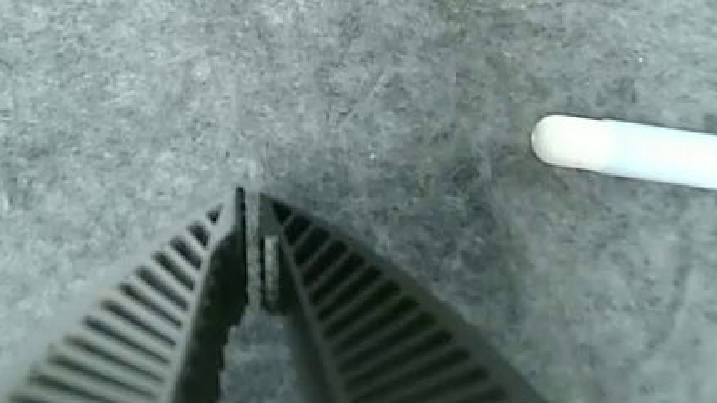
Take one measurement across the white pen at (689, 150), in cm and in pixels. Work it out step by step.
Physical span ≈ 1.2 cm
Opposite edges: (684, 185), (692, 132)
Apparent span = √((692 - 684)² + (185 - 132)²) = 54 px
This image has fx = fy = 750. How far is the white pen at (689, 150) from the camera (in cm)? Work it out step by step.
Distance from the camera = focal length · physical span / apparent span = 750 · 1.2 / 54 = 16.7 cm
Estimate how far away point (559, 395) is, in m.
0.152
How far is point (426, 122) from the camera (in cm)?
17.0
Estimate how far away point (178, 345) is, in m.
0.091
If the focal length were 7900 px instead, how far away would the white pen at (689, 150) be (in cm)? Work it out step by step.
Distance from the camera = focal length · physical span / apparent span = 7900 · 1.2 / 54 = 175.6 cm
